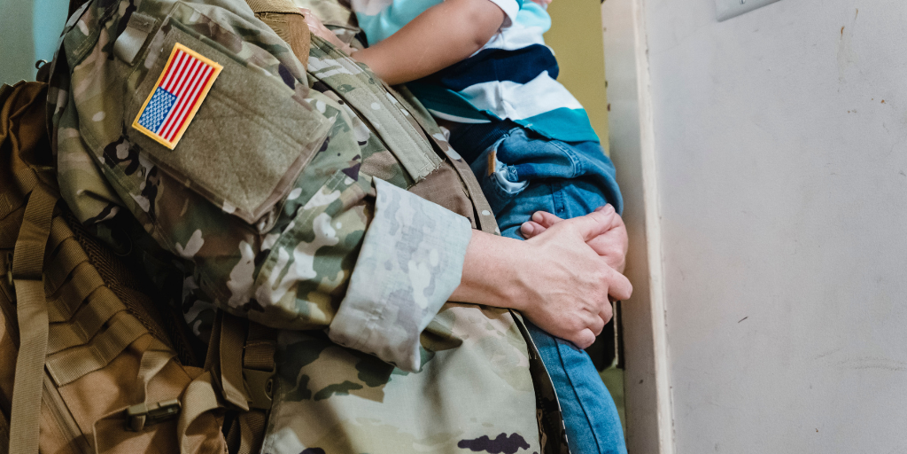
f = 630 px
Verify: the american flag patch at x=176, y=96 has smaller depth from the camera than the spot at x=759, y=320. Yes
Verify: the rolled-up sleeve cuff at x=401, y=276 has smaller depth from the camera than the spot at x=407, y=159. Yes
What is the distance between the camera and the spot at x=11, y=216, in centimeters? 60.7cm
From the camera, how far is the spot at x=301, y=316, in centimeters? 55.3cm
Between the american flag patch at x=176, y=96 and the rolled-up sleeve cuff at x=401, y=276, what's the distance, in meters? 0.259m
